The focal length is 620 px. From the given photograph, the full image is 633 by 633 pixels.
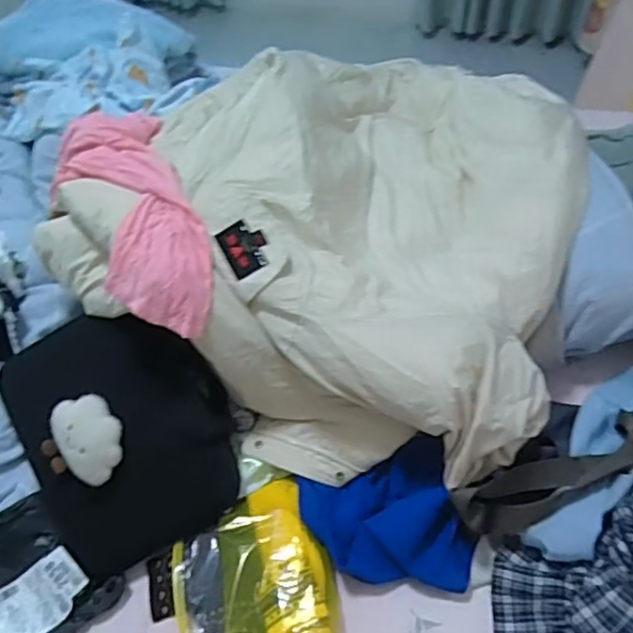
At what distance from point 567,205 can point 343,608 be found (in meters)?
0.59

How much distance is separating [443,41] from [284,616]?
248.2 centimetres

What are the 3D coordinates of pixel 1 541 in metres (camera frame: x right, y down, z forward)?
(-0.388, 0.277, 0.759)

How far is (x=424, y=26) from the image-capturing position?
8.506 feet

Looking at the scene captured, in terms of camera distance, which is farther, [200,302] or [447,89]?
[447,89]

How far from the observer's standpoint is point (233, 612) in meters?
0.72

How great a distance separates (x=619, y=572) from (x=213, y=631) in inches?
18.20

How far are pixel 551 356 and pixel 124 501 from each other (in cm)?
60.1

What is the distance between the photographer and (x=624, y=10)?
141.6cm

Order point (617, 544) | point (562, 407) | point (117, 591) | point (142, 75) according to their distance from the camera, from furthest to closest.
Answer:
point (142, 75), point (562, 407), point (117, 591), point (617, 544)

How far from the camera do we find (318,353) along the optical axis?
2.379 ft

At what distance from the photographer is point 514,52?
252.5cm

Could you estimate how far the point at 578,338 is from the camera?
2.837 ft

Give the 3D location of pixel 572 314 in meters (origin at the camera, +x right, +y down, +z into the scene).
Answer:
(0.352, -0.003, 0.849)

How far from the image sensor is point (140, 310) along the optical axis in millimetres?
707

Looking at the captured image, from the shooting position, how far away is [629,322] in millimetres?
858

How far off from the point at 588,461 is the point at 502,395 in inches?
6.15

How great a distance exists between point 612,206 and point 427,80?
35.8cm

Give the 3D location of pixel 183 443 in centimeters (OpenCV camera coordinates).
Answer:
(-16.7, 16.0, 77.6)

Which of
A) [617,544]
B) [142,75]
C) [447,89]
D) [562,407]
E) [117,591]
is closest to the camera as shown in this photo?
[617,544]

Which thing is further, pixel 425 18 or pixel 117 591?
pixel 425 18

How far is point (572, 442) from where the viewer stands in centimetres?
79.9

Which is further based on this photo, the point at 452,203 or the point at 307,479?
the point at 452,203
